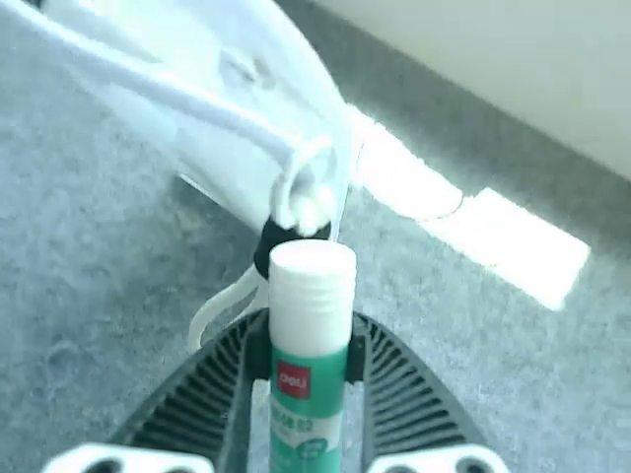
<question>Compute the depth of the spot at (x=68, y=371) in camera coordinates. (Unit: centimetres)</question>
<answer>around 24.1cm</answer>
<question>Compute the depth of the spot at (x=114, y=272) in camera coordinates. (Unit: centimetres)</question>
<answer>around 27.4cm</answer>
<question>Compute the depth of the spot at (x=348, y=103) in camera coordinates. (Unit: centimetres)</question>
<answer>around 39.9cm</answer>
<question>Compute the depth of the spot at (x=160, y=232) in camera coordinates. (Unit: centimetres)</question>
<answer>around 29.5cm</answer>
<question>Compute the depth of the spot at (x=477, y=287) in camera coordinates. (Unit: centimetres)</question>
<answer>around 32.6cm</answer>
